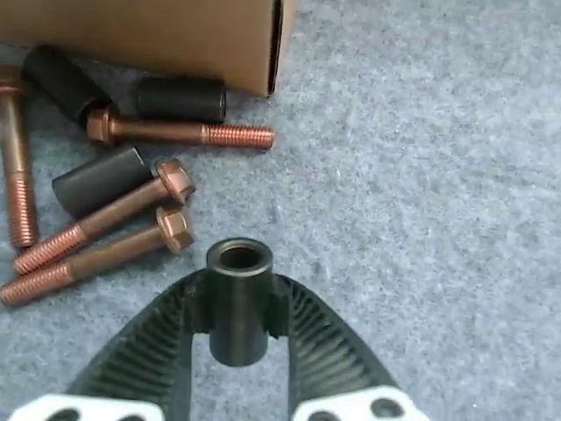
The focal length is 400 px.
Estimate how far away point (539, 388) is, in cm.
15.4
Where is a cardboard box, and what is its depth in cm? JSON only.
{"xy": [232, 39], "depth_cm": 14.2}
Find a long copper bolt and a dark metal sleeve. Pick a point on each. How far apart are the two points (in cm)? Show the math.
Long copper bolt: at (172, 183), depth ≈ 15.2 cm
Dark metal sleeve: at (47, 66), depth ≈ 16.3 cm
Difference across the image ≈ 7.2 cm
Depth difference = 16.3 - 15.2 = 1.1 cm
Straight-line distance = √(difference across the image² + depth difference²) = √(7.2² + 1.1²) = 7.3 cm
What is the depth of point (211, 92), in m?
0.161
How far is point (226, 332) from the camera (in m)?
0.112
